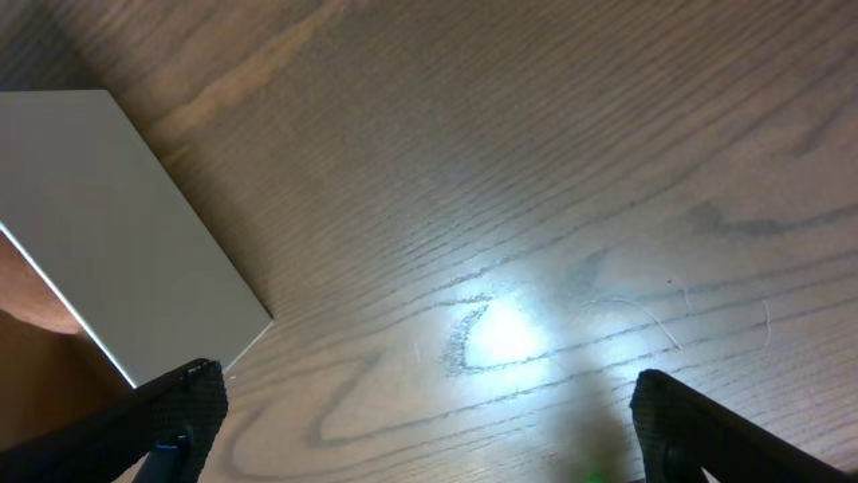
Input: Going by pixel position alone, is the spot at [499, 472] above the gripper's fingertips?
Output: No.
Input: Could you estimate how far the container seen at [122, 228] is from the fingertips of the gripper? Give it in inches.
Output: Roughly 8.7 inches.
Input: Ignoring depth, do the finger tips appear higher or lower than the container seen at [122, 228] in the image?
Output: Lower.
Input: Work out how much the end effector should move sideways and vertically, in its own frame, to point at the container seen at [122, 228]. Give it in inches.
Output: 6.5 inches to the left and 0.8 inches down.
